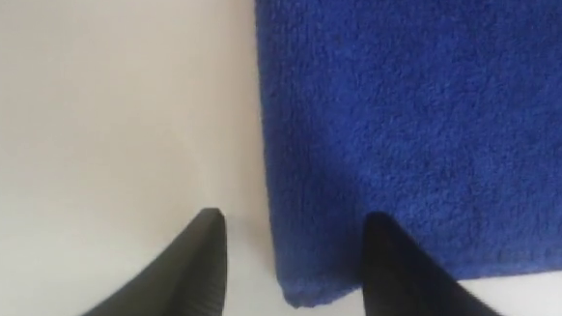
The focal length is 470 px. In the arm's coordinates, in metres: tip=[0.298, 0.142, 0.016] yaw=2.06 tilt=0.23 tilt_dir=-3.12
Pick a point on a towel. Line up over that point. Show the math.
Towel: pixel (432, 39)
Spot straight below the gripper: (290, 243)
Gap right in the image ≈ 0.036 m
Gap up in the image ≈ 0.053 m
Image right, in the arm's axes = (cos(yaw), sin(yaw)) = (cos(2.06), sin(2.06)) = (-0.470, 0.883)
Image up, in the arm's axes = (-sin(yaw), cos(yaw)) = (-0.883, -0.470)
Move = gap right · image right + gap up · image up = 0.036 · (-0.470, 0.883) + 0.053 · (-0.883, -0.470) = (-0.064, 0.007) m
New position = tip + move = (0.298, 0.142) + (-0.064, 0.007) = (0.234, 0.149) m
Distance to move = √((-0.064)² + 0.007²) = 0.064 m
Lined up before moving (within 0.02 m)? 0.064 ≥ 0.02, so no
